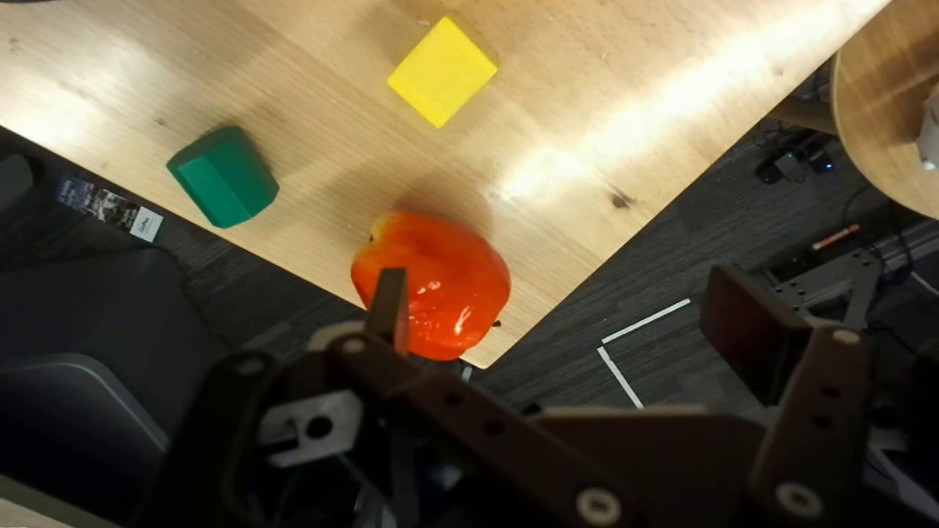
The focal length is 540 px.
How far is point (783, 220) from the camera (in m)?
1.395
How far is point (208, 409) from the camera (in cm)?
9.3
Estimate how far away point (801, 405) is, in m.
0.087
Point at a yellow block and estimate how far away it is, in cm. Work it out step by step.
Position in the image: (444, 70)
Edges: (412, 105), (472, 41)
Size in the image = √((472 - 412)² + (105 - 41)²) = 88 px
True size ≈ 4.1 cm
Distance = focal length · true size / size in the image = 540 · 4.1 / 88 = 25.2 cm
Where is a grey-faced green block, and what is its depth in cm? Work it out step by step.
Position in the image: (220, 169)
Edges: (194, 200), (257, 153)
Size in the image = √((257 - 194)² + (200 - 153)²) = 79 px
True size ≈ 4.2 cm
Distance = focal length · true size / size in the image = 540 · 4.2 / 79 = 28.7 cm
